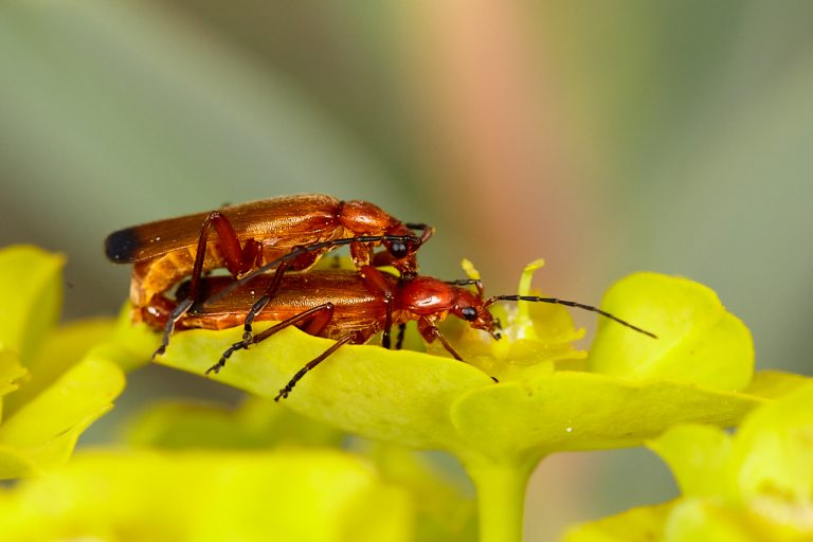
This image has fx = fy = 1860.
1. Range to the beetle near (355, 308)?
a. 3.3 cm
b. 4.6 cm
b
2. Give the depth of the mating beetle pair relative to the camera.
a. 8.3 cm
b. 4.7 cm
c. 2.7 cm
b
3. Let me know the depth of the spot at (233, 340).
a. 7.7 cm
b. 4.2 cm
b
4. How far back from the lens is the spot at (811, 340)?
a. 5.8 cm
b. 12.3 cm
a
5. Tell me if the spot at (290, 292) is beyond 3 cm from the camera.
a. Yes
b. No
a
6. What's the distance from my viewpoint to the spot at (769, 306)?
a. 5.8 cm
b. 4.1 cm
a
